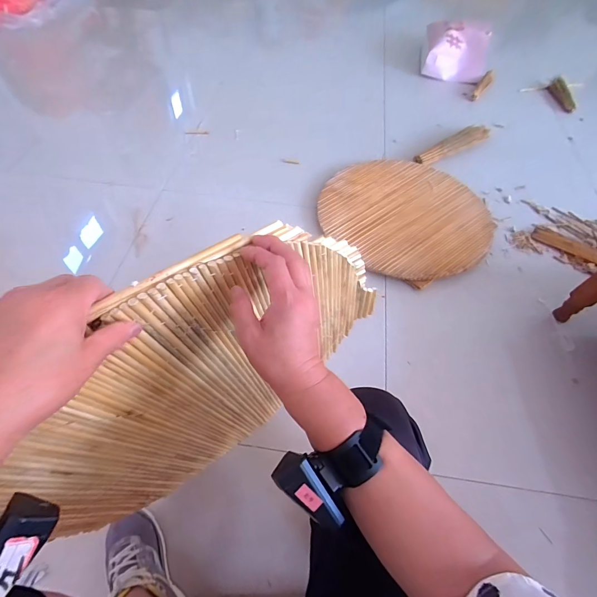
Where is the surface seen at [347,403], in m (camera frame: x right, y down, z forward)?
(0.044, 0.093, 0.309)

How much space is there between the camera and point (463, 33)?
1.585 m

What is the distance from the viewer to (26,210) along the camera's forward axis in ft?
7.494

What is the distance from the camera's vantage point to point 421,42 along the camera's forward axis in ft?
5.737

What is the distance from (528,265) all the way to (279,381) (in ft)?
3.264

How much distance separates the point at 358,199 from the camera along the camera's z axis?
45.74 inches

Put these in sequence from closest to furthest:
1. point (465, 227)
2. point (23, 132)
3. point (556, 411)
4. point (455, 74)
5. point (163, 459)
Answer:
point (163, 459), point (556, 411), point (465, 227), point (455, 74), point (23, 132)

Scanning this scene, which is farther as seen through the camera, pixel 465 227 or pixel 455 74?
pixel 455 74

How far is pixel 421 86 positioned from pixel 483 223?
853 mm

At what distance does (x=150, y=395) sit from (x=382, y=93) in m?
1.653

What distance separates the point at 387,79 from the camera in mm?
1594

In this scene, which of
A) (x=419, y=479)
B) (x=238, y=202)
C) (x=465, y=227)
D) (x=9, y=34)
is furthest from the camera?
(x=9, y=34)

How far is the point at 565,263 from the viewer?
3.297 feet

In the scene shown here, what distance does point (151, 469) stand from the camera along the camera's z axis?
0.544 m

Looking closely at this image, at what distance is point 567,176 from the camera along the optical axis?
1209 mm

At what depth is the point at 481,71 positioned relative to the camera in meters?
1.637

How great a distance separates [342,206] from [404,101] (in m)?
0.750

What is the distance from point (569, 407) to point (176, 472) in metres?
0.929

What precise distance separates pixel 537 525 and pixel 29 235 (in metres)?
2.926

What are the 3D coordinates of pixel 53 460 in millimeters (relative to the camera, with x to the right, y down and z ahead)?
(-263, 173, 372)

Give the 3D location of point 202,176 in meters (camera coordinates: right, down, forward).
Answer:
(-0.362, -0.463, 1.315)

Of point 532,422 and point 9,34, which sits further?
point 9,34

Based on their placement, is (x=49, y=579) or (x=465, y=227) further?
(x=465, y=227)
